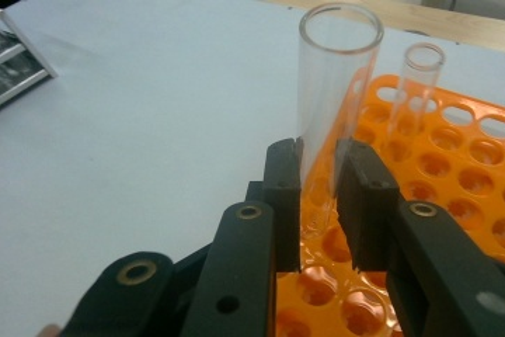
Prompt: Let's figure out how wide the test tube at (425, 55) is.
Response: Around 1.6 centimetres across.

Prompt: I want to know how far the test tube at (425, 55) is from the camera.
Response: About 12.2 centimetres.

